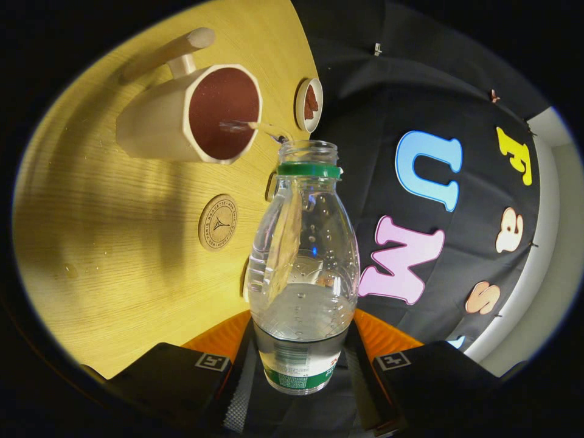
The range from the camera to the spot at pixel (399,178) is 62.0cm.
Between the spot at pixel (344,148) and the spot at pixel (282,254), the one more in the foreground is the spot at pixel (282,254).
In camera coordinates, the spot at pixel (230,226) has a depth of 33.6cm.
